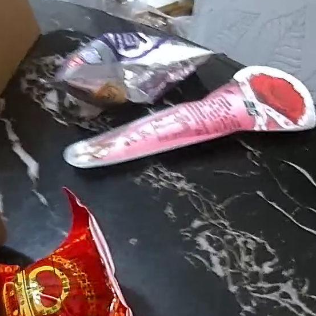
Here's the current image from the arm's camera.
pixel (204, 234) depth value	158 mm
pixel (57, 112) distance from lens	257 mm
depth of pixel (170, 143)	197 mm
